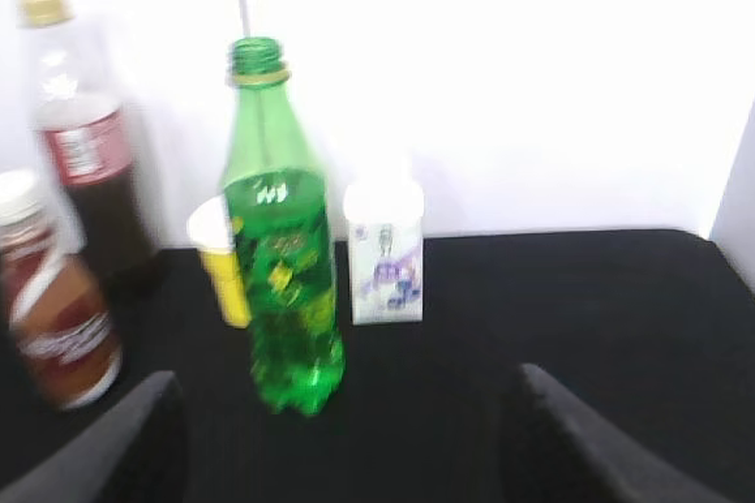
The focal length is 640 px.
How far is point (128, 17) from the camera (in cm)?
48.7
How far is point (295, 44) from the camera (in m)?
0.497
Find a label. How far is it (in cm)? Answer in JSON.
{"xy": [93, 153], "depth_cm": 47.0}
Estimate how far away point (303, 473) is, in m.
0.379
